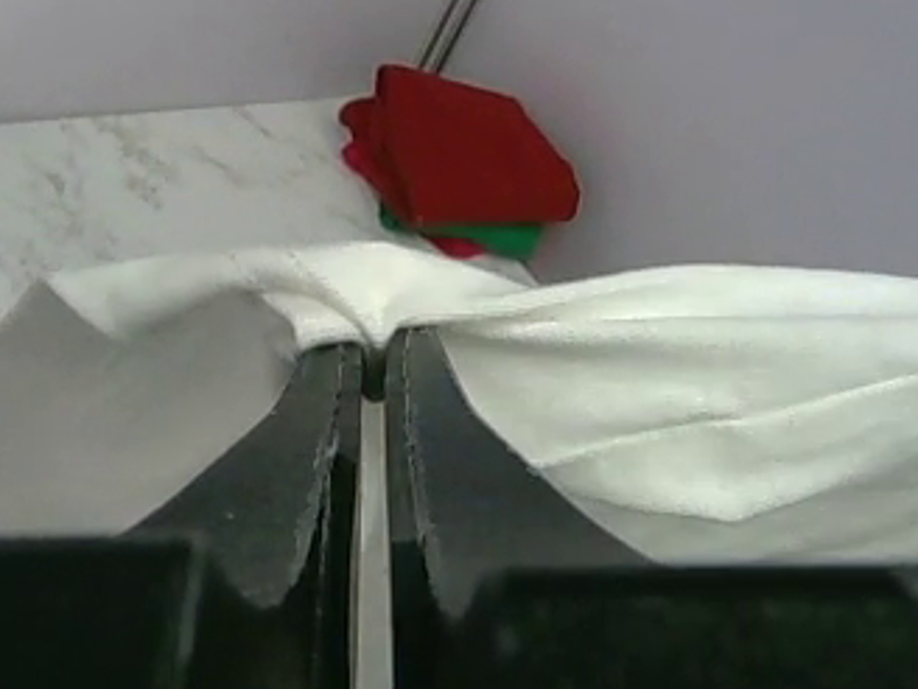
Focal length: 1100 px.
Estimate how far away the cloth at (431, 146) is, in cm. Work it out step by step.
Physical size ~ 21.3 cm
Edges: (353, 153), (546, 137)
Size in pixels = sqrt((546 - 353)**2 + (153 - 137)**2) = 194 px
Distance from the camera = focal length * physical size / size in pixels = 1100 * 21.3 / 194 = 120.8 cm
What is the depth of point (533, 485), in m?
0.087
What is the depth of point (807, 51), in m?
0.986
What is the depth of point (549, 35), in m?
1.207
